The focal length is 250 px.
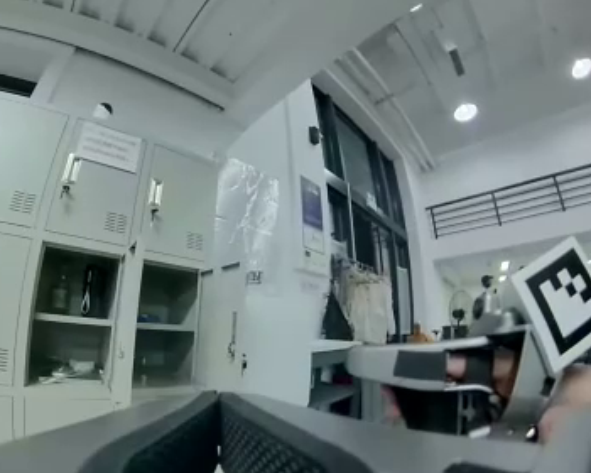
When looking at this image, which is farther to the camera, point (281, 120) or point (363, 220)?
point (363, 220)

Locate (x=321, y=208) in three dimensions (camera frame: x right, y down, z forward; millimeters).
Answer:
(245, -259, 2464)

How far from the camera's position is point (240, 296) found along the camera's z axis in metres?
0.698

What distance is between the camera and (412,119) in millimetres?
5296

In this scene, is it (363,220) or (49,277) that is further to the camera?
(363,220)

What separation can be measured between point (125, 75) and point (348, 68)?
384.6cm

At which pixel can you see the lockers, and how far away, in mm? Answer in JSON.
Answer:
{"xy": [85, 291], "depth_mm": 654}

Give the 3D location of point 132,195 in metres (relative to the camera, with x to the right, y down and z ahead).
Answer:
(-0.529, -0.154, 0.734)

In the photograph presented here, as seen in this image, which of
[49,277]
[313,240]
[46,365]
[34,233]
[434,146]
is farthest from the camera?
[434,146]

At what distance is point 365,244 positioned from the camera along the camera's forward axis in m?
3.851

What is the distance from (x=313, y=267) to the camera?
2.149 meters

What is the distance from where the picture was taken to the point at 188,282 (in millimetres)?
1012

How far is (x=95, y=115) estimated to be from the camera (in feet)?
2.318

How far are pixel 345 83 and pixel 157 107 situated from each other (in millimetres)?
3702

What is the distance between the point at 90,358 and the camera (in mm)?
746

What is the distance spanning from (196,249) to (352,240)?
2671 mm

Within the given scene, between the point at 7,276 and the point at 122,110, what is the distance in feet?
3.940

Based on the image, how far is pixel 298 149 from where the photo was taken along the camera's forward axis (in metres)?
2.443
